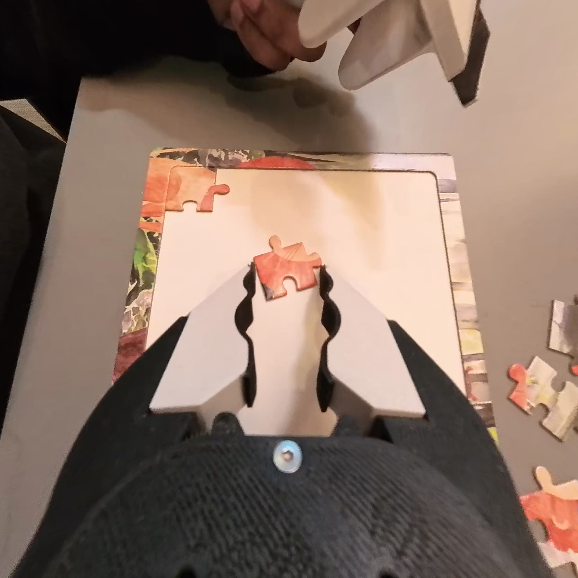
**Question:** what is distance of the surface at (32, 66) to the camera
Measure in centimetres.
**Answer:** Estimated at 20.3 centimetres.

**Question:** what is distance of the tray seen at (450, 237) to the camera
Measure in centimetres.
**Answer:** Estimated at 16.2 centimetres.

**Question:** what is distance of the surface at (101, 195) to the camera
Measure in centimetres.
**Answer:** Estimated at 16.9 centimetres.

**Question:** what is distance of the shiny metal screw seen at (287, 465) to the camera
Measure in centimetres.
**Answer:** Estimated at 5.3 centimetres.

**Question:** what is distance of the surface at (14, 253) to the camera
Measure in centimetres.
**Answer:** Estimated at 14.7 centimetres.

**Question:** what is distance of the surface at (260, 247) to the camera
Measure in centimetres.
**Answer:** Estimated at 16.0 centimetres.

